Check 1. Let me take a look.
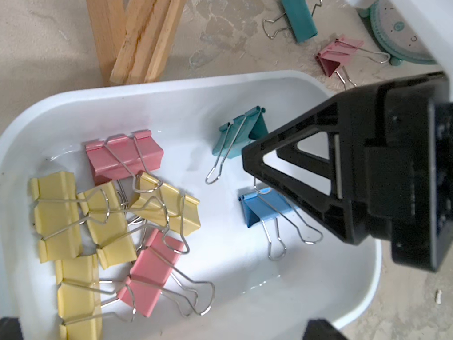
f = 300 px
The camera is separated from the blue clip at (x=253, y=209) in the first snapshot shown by 10.0 in.
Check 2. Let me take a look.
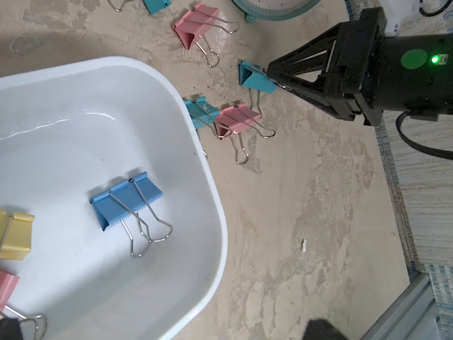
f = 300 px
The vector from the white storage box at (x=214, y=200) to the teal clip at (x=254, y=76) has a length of 7.3 in.
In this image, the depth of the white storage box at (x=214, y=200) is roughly 8.5 in.
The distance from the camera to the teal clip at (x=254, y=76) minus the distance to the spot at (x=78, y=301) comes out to 6.1 in.
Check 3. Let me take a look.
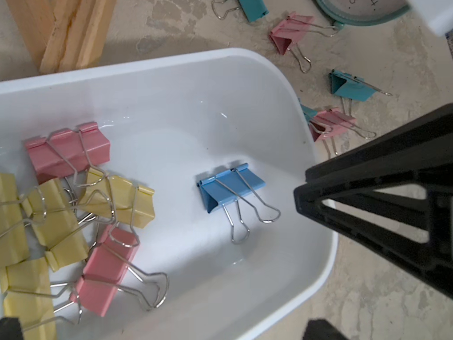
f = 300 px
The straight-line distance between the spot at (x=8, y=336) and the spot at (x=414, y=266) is 6.7 in.
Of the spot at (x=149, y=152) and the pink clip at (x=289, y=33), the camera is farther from the pink clip at (x=289, y=33).
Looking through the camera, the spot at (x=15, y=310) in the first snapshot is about 4.7 in away.
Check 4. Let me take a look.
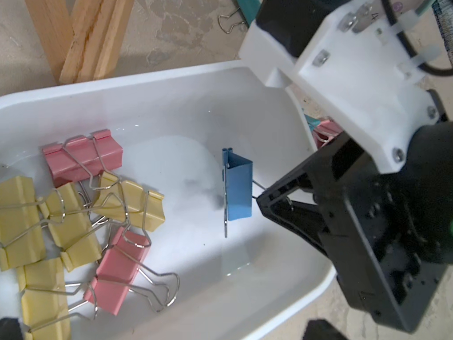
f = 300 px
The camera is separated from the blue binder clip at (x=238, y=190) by 10.0 in.
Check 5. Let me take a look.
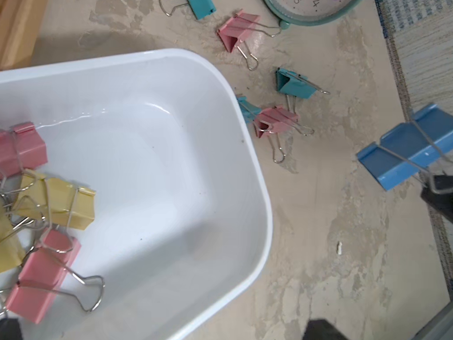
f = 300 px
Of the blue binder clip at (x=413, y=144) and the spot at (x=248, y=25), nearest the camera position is the blue binder clip at (x=413, y=144).
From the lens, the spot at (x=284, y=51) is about 15.3 in away.
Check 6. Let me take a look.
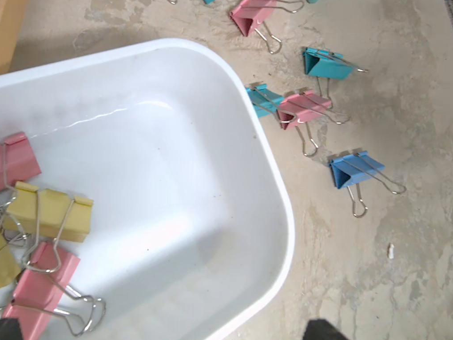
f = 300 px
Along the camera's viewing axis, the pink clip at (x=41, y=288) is 6.3 in out.
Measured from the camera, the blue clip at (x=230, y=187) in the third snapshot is 9.8 in away.
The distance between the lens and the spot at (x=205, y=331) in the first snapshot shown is 8.6 in.
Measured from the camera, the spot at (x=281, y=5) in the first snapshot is 12.9 in away.
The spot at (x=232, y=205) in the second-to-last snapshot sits 9.9 in from the camera.
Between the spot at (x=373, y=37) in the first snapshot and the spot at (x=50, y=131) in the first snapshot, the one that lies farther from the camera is the spot at (x=373, y=37) in the first snapshot.
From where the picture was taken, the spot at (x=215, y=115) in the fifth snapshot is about 9.5 in away.
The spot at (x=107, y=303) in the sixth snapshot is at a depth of 7.6 in.
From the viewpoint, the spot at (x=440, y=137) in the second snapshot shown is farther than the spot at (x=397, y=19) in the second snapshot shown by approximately 10.5 in.
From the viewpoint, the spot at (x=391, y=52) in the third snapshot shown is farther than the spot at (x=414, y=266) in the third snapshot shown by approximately 11.5 in.
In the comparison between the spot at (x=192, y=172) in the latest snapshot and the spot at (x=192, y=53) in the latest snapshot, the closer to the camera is the spot at (x=192, y=53) in the latest snapshot.
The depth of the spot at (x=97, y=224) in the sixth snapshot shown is 7.7 in.
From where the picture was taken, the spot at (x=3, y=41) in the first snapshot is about 7.0 in away.
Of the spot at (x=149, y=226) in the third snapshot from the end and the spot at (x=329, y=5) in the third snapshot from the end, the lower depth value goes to the spot at (x=329, y=5) in the third snapshot from the end.
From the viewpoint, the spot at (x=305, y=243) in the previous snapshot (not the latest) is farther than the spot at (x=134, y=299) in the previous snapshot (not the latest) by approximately 5.7 in.
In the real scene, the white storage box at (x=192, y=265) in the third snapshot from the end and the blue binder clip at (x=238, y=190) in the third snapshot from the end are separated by 2.7 in, point to point.
